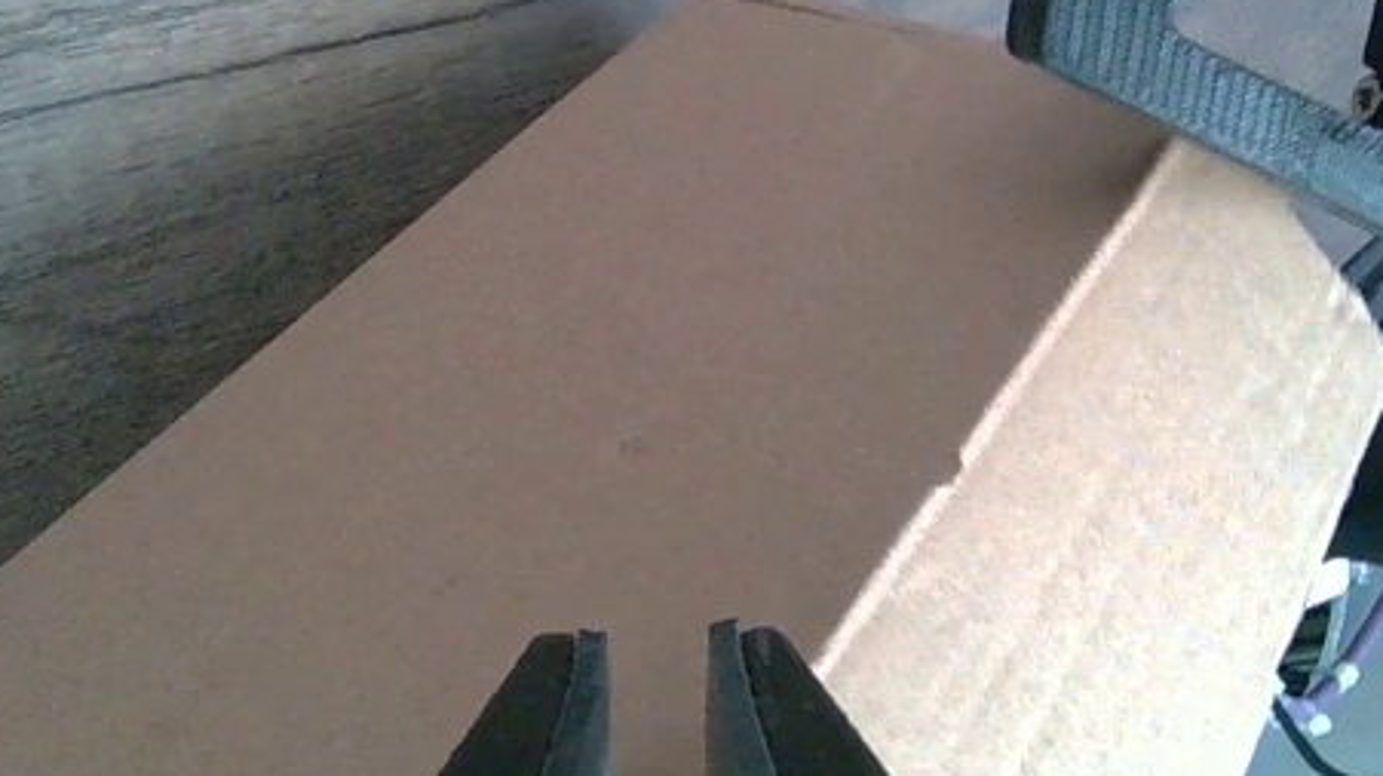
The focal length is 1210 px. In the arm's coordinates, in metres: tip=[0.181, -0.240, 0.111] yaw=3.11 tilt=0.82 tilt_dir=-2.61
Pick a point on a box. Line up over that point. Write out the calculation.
Box: at (841, 335)
Going straight down, the gripper lands at: (441, 607)
Gap right in the image ≈ 0.043 m
Gap up in the image ≈ 0.025 m
Image right, in the arm's axes = (cos(yaw), sin(yaw)) = (cos(3.11), sin(3.11)) = (-1.000, 0.032)
Image up, in the arm's axes = (-sin(yaw), cos(yaw)) = (-0.032, -1.000)
Move = gap right · image right + gap up · image up = 0.043 · (-1.000, 0.032) + 0.025 · (-0.032, -1.000) = (-0.044, -0.024) m
New position = tip + move = (0.181, -0.240) + (-0.044, -0.024) = (0.137, -0.264) m
Length of the move = √((-0.044)² + (-0.024)²) = 0.050 m
Lined up to begin with (within 0.02 m)? 0.050 ≥ 0.02, so no
